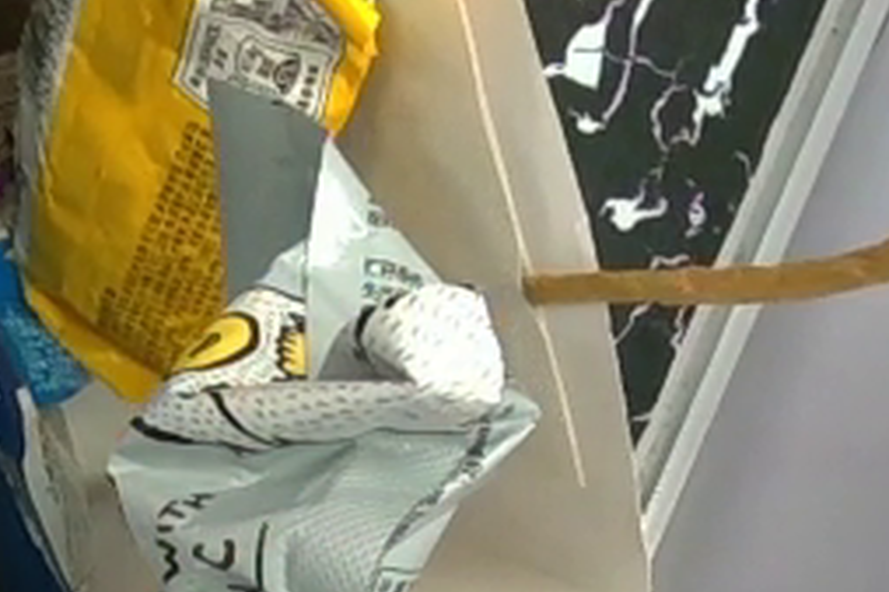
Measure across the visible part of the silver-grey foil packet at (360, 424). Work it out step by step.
Physical size: about 3.4 cm
Edges: (176, 373), (493, 461)
Apparent size = sqrt((493 - 176)^2 + (461 - 373)^2) = 329 px
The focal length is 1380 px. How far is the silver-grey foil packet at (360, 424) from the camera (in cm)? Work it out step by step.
Distance = focal length * physical size / apparent size = 1380 * 3.4 / 329 = 14.3 cm
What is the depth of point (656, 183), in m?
0.427
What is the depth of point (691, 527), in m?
0.477
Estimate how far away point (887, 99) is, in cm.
48.2
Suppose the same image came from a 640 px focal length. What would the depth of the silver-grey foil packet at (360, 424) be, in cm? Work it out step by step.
Distance = focal length * physical size / apparent size = 640 * 3.4 / 329 = 6.6 cm
